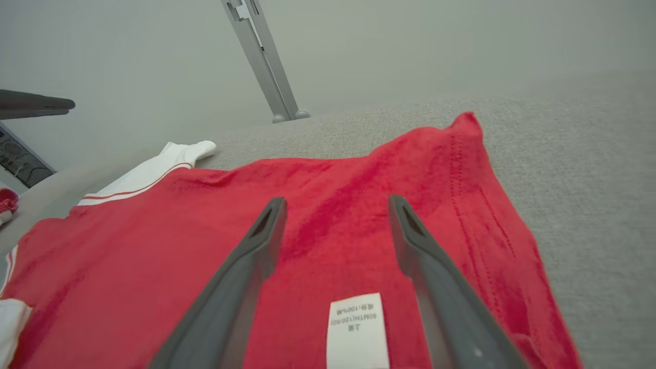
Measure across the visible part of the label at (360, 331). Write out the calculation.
Real span ≈ 2.7 cm
Opposite edges: (327, 331), (385, 331)
Span in the image = 385 - 327 = 58 px
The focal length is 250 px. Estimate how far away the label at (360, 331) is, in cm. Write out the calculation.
Depth = focal length · real span / span in the image = 250 · 2.7 / 58 = 11.6 cm
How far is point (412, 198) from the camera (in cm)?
15.9
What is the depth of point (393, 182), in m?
0.168
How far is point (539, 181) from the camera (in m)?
0.159
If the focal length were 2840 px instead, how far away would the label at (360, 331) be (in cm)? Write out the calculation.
Depth = focal length · real span / span in the image = 2840 · 2.7 / 58 = 132.2 cm
